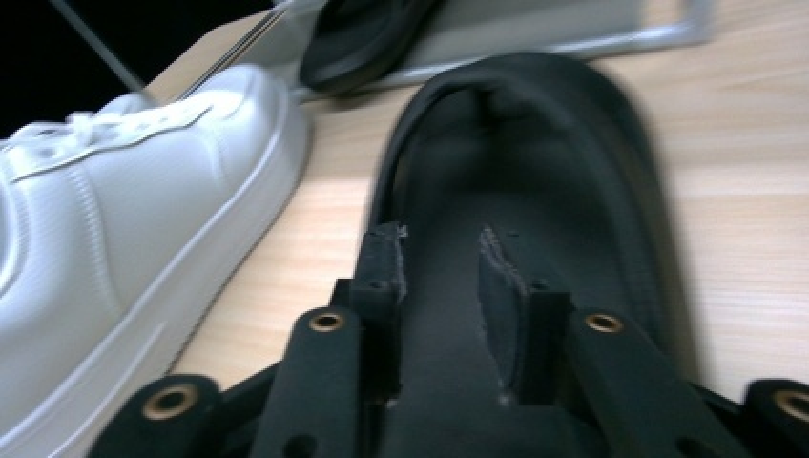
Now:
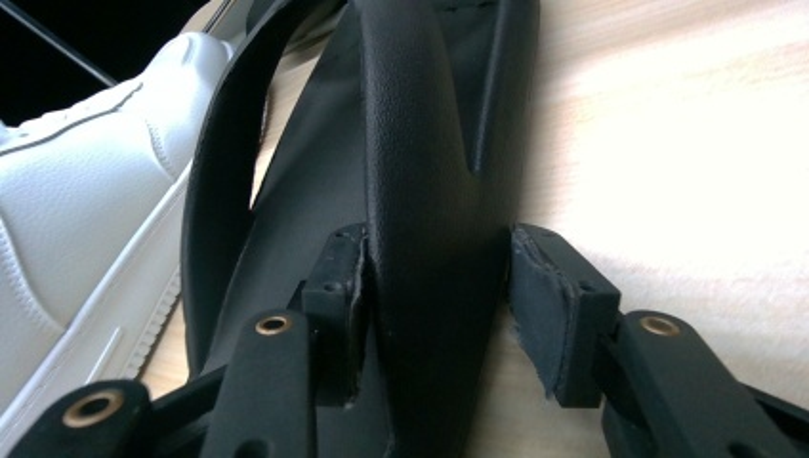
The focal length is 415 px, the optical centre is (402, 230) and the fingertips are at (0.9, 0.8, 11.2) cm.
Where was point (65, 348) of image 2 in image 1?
[120, 334]
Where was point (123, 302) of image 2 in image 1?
[170, 299]
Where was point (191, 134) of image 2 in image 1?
[250, 156]
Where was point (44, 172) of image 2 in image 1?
[129, 173]
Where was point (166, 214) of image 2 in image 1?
[221, 224]
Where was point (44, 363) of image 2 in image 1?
[100, 346]
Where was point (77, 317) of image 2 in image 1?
[134, 307]
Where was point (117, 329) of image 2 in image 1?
[162, 323]
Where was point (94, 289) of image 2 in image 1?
[151, 283]
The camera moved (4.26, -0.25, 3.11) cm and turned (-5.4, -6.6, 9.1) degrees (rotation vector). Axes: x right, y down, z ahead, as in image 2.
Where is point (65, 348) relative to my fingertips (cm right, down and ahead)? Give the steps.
Match in image 1: (120, 334)
Lens distortion: small
Corrected for the turn = (120, 334) rotated by (5.4, 6.6, -9.1) degrees = (205, 324)
Disparity in x = 205 - 65 = 140 px
Pixels from centre = 205 - 402 = -197 px
Depth = (focal length * move right - pixels from centre * move ahead) / disparity = (415 * 4.26 - (-197) * 3.11) / 140 = (1767.9 - (-612.67)) / 140 = 2380.57 / 140 = 17.0 cm
Right of the camera: about -14.0 cm
Down from the camera: about 4.9 cm
Offset = (right, down, depth) - fingertips = (-14.0, 4.9, 17.0) - (0.9, 0.8, 11.2) = (-14.9, 4.1, 5.8) cm
Would closing now pinch that exact spot? no
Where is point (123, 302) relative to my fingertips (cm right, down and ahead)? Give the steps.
Match in image 1: (170, 299)
Lens distortion: small
Corrected for the turn = (170, 299) rotated by (5.4, 6.6, -9.1) degrees = (241, 287)
Disparity in x = 241 - 123 = 118 px
Pixels from centre = 241 - 402 = -161 px
Depth = (focal length * move right - pixels from centre * move ahead) / disparity = (415 * 4.26 - (-161) * 3.11) / 118 = (1767.9 - (-500.71)) / 118 = 2268.61 / 118 = 19.2 cm
Right of the camera: about -13.1 cm
Down from the camera: about 3.4 cm
Offset = (right, down, depth) - fingertips = (-13.1, 3.4, 19.2) - (0.9, 0.8, 11.2) = (-14.0, 2.6, 8.0) cm
Would closing now pinch that exact spot? no
